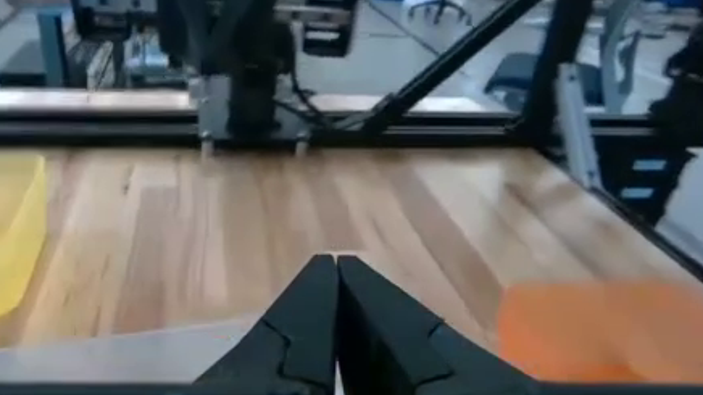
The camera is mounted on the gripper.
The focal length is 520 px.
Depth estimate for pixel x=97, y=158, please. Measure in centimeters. 53.1 centimeters
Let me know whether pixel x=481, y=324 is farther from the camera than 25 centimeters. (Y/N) Y
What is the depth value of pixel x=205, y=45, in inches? 13.3 inches
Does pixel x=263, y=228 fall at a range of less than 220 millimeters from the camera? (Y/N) N
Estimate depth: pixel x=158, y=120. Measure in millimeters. 603 millimeters
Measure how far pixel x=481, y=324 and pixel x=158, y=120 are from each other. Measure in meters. 0.428 meters
